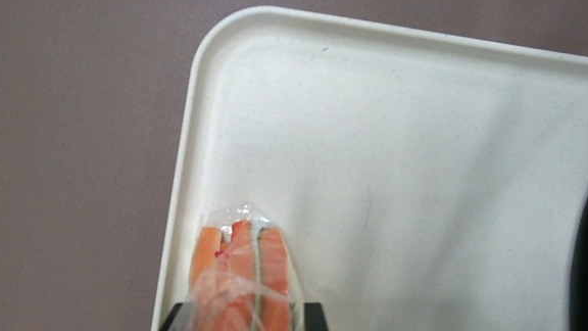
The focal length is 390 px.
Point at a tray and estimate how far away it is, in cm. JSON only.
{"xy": [422, 163], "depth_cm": 18.6}
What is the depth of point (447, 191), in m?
0.19
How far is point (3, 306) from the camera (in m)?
0.20
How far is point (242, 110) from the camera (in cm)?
18.9
